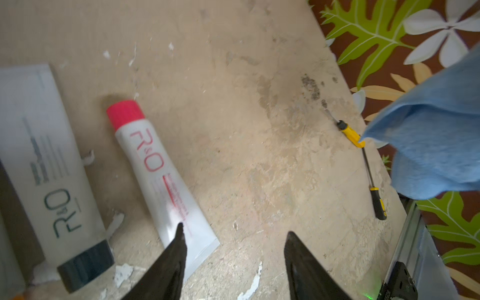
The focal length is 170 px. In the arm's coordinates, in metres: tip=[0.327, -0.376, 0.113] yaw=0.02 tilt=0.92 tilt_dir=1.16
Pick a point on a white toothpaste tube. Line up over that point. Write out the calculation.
White toothpaste tube: at (172, 205)
Where the gripper would land: (195, 228)
Offset right in the picture ≈ -0.025 m
Offset up in the picture ≈ 0.020 m
Picture right, in the arm's axes = (cos(yaw), sin(yaw)) = (cos(0.02), sin(0.02)) = (1.000, 0.020)
Picture up, in the arm's axes = (-sin(yaw), cos(yaw)) = (-0.020, 1.000)
Move = offset right × picture right + offset up × picture up = -0.025 × (1.000, 0.020) + 0.020 × (-0.020, 1.000) = (-0.025, 0.019) m
Target = tip + move = (0.327, -0.376) + (-0.025, 0.019) = (0.302, -0.357) m
Length of the move = √((-0.025)² + 0.019²) = 0.031 m
Lined up to begin with (within 0.02 m)? 0.031 ≥ 0.02, so no
